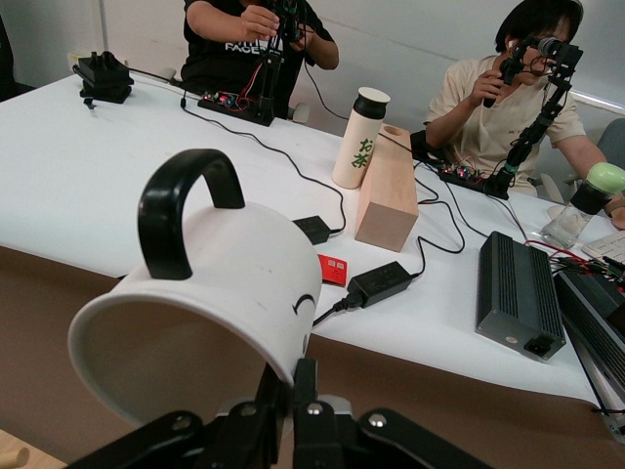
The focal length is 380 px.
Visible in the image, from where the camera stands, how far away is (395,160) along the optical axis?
82.8 cm

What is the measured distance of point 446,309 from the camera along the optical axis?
646 mm

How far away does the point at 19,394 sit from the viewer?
0.38 meters

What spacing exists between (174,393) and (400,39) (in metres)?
1.77

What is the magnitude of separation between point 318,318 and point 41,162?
0.56m

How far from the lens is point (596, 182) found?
2.665 ft

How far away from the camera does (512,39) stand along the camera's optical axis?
1.20 m

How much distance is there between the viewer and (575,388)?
0.58 metres

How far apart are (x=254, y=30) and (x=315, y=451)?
0.98m

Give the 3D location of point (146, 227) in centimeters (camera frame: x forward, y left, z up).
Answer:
(12.1, 5.4, 0.4)

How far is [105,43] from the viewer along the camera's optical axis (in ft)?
5.98

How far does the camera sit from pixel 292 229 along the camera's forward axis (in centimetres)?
18.5

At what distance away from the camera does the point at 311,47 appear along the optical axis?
1324mm

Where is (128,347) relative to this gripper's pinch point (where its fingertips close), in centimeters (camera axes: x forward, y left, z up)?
(0.5, 7.4, 1.3)

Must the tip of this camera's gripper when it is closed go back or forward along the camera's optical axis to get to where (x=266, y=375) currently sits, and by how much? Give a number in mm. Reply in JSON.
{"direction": "back", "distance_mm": 20}

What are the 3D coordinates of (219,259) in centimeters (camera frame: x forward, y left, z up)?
(14.3, 3.6, -0.8)

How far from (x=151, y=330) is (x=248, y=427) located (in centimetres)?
9.3

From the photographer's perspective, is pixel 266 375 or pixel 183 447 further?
pixel 266 375

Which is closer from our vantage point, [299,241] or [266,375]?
[266,375]

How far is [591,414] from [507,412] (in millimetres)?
143

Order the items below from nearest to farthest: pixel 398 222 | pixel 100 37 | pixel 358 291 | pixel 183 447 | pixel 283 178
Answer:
pixel 183 447
pixel 358 291
pixel 398 222
pixel 283 178
pixel 100 37

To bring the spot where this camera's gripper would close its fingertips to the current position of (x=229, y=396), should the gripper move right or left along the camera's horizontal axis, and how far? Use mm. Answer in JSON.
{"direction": "left", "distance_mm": 33}

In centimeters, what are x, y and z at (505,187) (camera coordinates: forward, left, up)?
(104.8, -52.8, 14.4)

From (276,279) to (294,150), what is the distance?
821 mm

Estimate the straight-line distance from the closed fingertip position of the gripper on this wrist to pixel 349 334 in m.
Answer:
0.40

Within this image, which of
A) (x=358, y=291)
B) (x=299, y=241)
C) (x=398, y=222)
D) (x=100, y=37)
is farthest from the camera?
(x=100, y=37)

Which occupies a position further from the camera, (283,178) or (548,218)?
(548,218)
